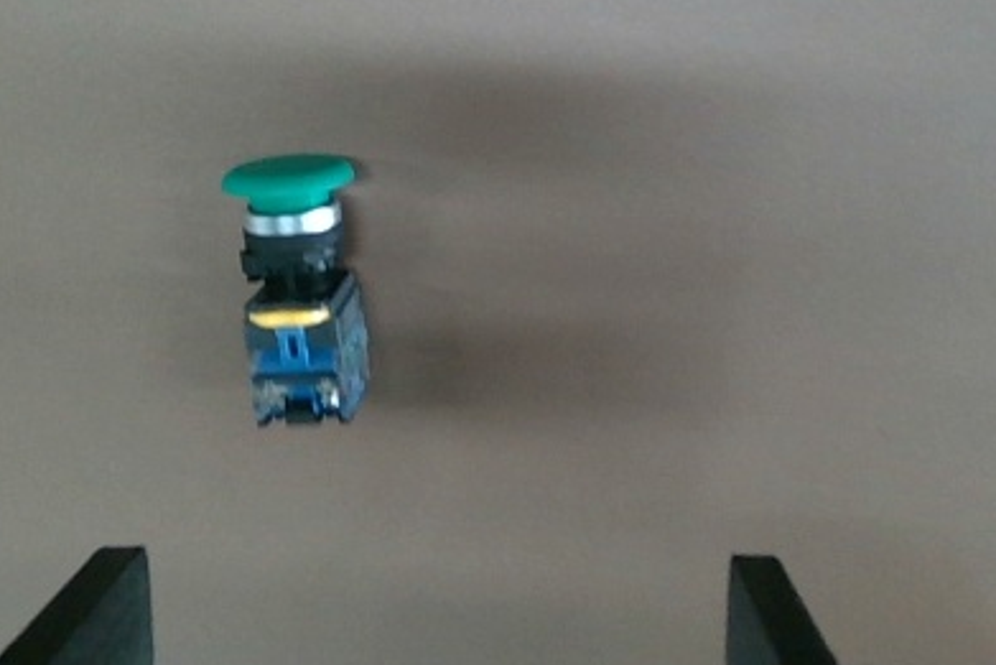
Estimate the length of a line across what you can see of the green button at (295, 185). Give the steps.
Real size ≈ 3.3 cm
Opposite edges: (222, 185), (340, 185)
Size in the image = 340 - 222 = 118 px
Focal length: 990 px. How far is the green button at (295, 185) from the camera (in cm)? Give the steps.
Depth = focal length × real size / size in the image = 990 × 3.3 / 118 = 27.7 cm
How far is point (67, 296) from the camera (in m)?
0.32
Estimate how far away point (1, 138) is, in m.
0.31
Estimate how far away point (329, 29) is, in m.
0.30
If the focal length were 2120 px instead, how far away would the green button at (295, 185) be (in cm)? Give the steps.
Depth = focal length × real size / size in the image = 2120 × 3.3 / 118 = 59.3 cm
